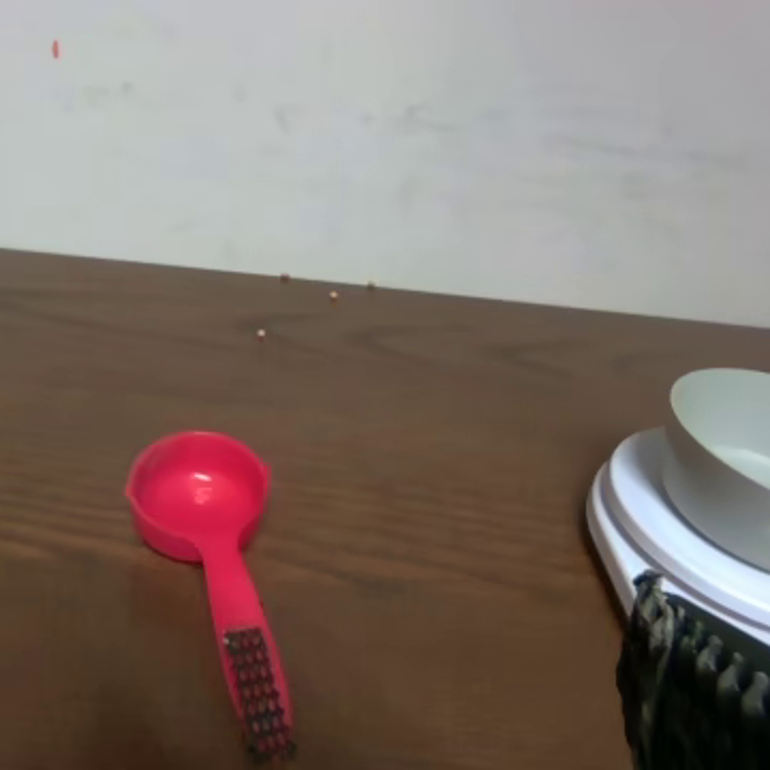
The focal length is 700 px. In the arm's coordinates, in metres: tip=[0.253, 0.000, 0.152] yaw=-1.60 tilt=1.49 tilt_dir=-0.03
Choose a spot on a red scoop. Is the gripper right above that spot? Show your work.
Red scoop: pixel (212, 533)
Where the gripper would land: below the picture
Error right in the picture ≈ -0.026 m
Error up in the picture ≈ 0.160 m
Picture right, in the arm's axes = (cos(yaw), sin(yaw)) = (cos(-1.60), sin(-1.60)) = (-0.029, -1.000)
Picture up, in the arm's axes = (-sin(yaw), cos(yaw)) = (1.000, -0.029)
Move = error right × picture right + error up × picture up = -0.026 × (-0.029, -1.000) + 0.160 × (1.000, -0.029) = (0.161, 0.021) m
Target = tip + move = (0.253, 0.000) + (0.161, 0.021) = (0.414, 0.021) m
Length of the move = √(0.161² + 0.021²) = 0.162 m
Lined up (within 0.02 m)? 0.162 ≥ 0.02, so no
